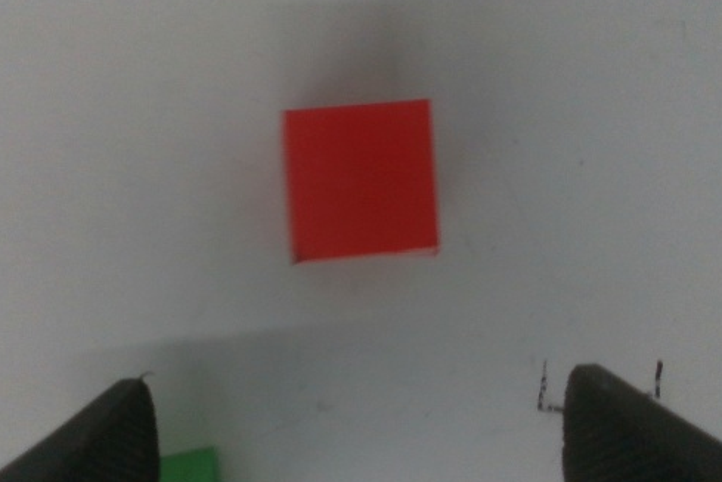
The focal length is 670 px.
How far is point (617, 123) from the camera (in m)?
0.277
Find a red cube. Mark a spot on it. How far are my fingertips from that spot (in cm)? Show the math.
Where the fingertips would meet: pixel (367, 412), depth ≈ 11.9 cm
Red cube: pixel (362, 182), depth ≈ 21.9 cm
Forward = object depth - fingertip depth = 21.9 - 11.9 = 10.0 cm
Right of the fingertips ≈ 0.1 cm
Down from the fingertips ≈ -5.1 cm
Distance = sqrt(forward^2 + right^2 + down^2) = sqrt(10.0^2 + 0.1^2 + (-5.1)^2) = 11.2 cm
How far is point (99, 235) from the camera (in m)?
0.263
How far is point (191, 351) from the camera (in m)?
0.269
